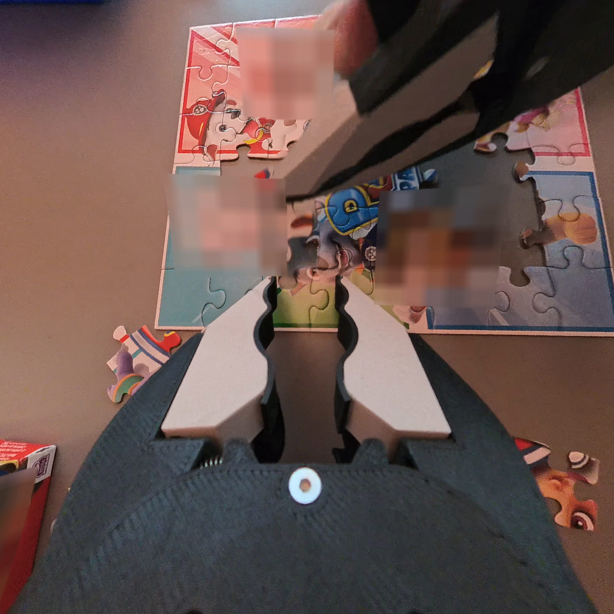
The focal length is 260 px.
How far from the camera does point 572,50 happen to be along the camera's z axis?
0.281 ft

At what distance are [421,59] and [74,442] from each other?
0.241 meters

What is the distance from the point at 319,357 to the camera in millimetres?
149

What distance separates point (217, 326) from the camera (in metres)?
0.097

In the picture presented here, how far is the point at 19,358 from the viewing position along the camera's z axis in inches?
6.45

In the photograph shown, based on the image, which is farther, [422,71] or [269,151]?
[269,151]

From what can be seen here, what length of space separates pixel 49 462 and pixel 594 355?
308 mm

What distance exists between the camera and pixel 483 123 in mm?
119

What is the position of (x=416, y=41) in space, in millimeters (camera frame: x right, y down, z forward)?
(31, -74, 72)

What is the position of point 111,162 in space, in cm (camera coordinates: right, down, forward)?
(-14.0, -10.3, 18.4)

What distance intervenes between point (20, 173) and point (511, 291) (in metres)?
0.339

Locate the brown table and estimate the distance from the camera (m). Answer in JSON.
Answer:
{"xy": [66, 199], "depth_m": 0.181}

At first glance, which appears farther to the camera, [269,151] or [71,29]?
[71,29]

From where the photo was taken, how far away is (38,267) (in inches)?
6.85

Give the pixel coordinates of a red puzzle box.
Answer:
(23, 498)

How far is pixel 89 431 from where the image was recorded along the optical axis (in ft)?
0.501

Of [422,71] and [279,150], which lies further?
[279,150]

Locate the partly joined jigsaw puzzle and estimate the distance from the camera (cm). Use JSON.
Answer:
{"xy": [186, 299], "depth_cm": 16.2}

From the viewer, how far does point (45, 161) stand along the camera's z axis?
188 mm

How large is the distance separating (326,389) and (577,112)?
23.0 centimetres
